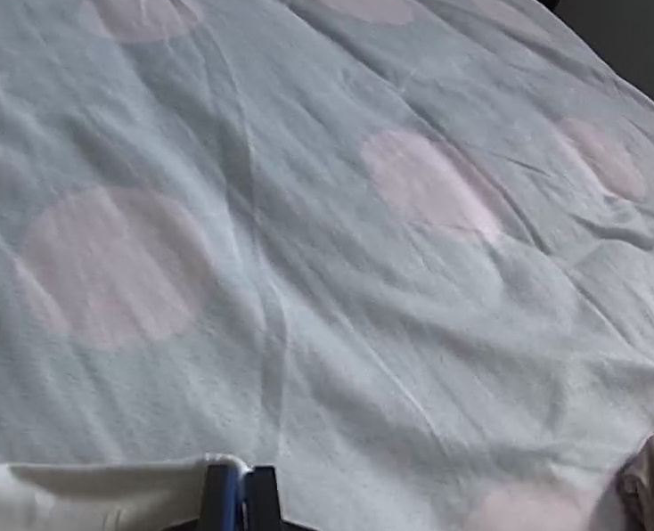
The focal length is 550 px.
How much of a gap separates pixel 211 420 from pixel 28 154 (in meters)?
0.136

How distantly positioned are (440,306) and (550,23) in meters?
0.365

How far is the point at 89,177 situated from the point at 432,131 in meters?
0.167

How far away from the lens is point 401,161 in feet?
0.822

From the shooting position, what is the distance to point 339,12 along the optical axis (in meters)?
0.324

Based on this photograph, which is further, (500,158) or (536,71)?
(536,71)

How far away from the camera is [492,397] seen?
19.1 cm

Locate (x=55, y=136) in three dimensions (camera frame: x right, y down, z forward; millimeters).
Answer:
(-113, -58, 208)

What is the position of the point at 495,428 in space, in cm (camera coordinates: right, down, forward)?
(6.2, 5.6, 18.4)

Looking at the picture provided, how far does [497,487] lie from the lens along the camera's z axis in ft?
0.561

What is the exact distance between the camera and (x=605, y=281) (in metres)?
0.249

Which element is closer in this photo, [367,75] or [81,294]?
[81,294]

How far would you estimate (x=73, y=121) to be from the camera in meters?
0.215

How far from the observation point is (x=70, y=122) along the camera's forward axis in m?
0.215

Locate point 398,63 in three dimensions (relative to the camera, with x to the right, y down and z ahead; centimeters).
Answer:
(4.4, -11.8, 30.4)

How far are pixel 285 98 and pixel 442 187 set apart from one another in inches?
3.34

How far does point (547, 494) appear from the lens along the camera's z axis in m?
0.174

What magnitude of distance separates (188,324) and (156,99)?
0.118 metres

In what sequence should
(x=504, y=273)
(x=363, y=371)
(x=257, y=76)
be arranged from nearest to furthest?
(x=363, y=371) < (x=504, y=273) < (x=257, y=76)

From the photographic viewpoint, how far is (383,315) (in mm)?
198

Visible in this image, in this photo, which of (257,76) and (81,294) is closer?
(81,294)

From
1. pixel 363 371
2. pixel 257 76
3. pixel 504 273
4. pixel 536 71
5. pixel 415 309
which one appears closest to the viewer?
pixel 363 371

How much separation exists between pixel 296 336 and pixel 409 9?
0.277 m
